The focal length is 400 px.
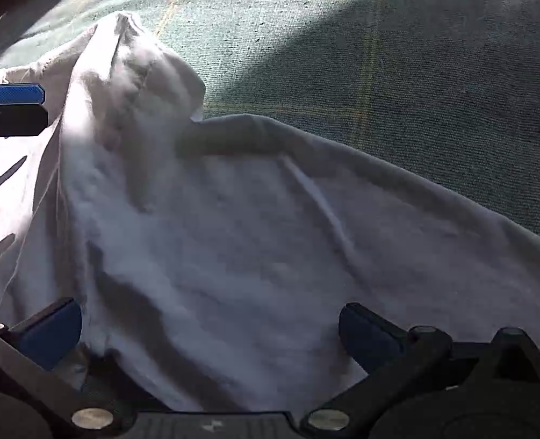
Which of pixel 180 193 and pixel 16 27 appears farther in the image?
pixel 16 27

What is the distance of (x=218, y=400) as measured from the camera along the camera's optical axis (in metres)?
0.180

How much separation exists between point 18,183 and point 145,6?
205 millimetres

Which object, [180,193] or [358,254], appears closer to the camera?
[358,254]

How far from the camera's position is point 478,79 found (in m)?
0.199

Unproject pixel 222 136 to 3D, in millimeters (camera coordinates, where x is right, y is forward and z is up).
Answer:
(-29, 243, 51)

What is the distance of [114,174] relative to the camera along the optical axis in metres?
0.239

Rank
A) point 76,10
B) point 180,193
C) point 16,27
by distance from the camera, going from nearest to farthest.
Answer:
point 180,193 < point 76,10 < point 16,27

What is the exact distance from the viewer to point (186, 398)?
185 mm

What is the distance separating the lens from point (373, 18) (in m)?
0.238

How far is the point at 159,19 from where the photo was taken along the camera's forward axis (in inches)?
12.31

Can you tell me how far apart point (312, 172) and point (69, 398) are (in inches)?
6.97

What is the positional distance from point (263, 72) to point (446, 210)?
14.6 centimetres

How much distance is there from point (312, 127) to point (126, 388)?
6.96 inches

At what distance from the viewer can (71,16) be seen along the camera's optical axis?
39.1 cm

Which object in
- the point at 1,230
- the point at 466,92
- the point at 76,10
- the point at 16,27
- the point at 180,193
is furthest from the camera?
the point at 16,27

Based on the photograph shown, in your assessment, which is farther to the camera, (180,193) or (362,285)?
(180,193)

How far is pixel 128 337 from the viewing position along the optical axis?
0.201 metres

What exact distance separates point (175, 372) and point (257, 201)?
0.332 ft

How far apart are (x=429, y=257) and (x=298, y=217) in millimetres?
71

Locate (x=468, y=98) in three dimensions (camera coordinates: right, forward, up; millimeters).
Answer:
(113, 198, 66)

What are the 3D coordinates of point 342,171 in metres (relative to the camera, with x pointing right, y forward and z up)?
(0.038, 0.210, 0.025)

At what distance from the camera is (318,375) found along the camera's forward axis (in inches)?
6.93
